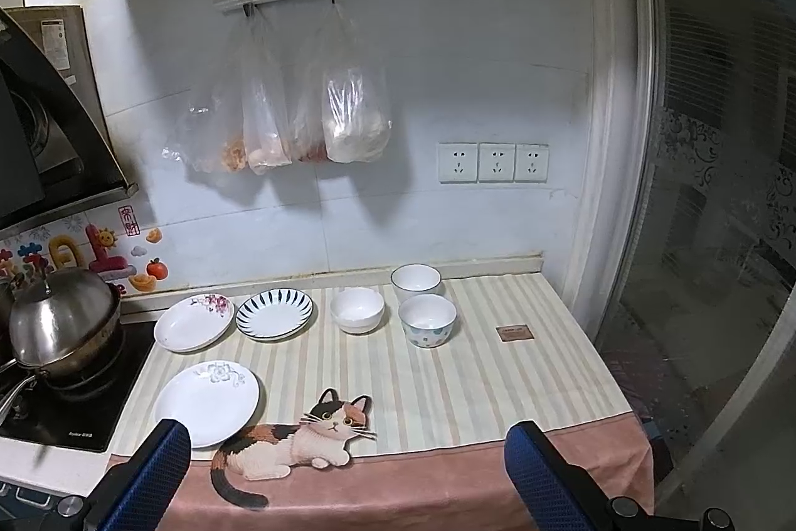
Confirm or deny: the leaf-patterned plate at (277, 312) is wider than 10 centimeters.
yes
What's the camera depth reading for the striped cloth? A rough figure will do.
65 centimeters from the camera.
